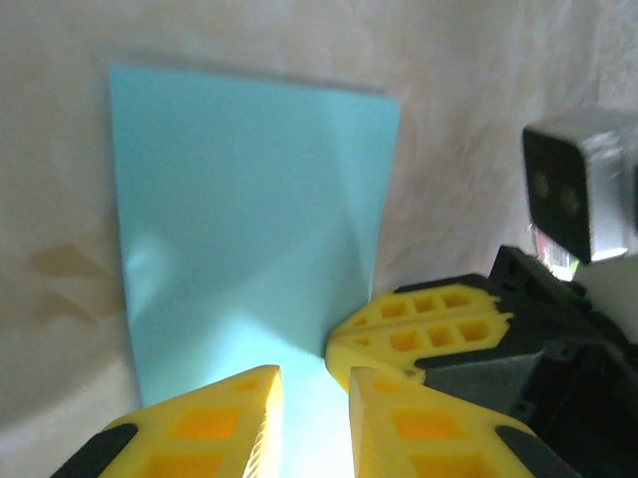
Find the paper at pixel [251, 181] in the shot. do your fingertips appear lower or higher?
lower
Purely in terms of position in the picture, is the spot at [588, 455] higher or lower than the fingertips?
lower
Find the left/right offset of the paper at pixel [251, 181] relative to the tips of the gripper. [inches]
left 0.7
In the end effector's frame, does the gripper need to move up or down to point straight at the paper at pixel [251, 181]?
up
